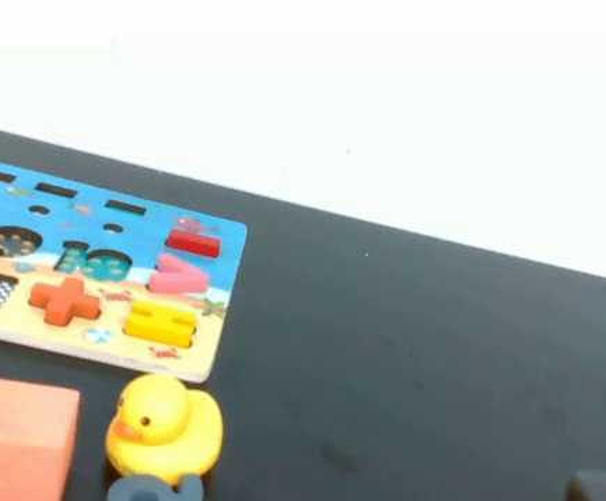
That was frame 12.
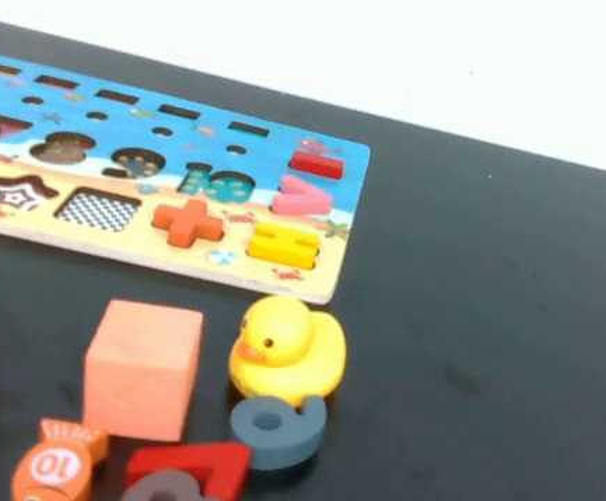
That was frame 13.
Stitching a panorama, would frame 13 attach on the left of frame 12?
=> Yes.
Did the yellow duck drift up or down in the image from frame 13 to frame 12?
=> Down.
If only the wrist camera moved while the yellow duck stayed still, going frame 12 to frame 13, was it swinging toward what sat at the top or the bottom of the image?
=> The bottom.
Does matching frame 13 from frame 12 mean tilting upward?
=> No.
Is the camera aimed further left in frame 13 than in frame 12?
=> Yes.
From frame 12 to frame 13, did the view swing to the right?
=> No.
